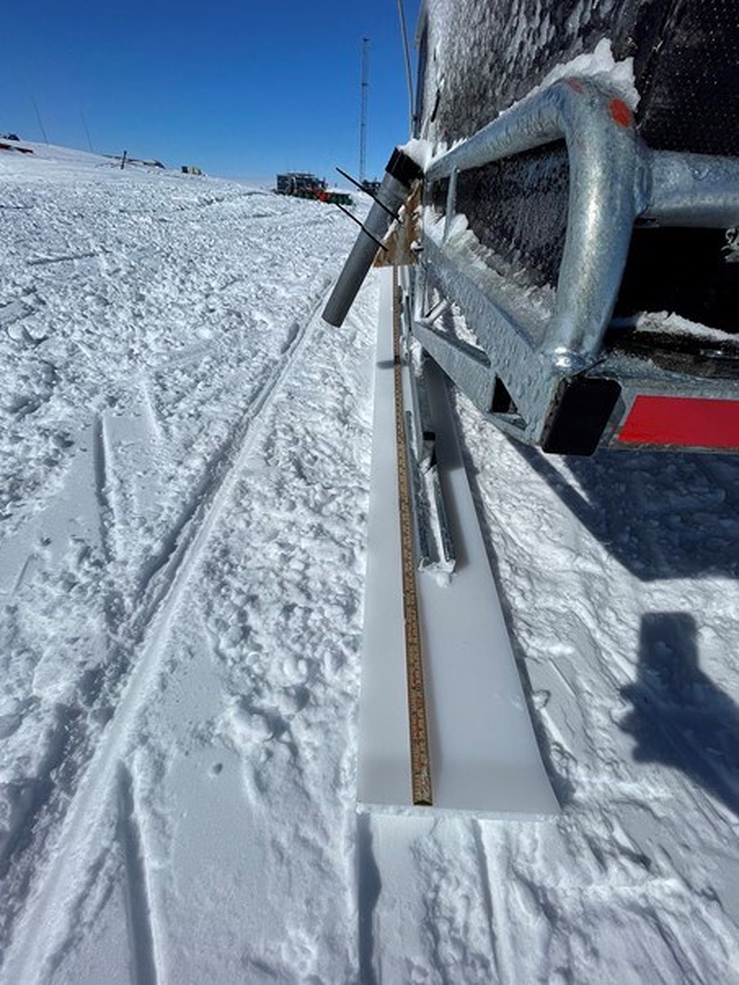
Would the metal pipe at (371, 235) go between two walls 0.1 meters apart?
Yep.

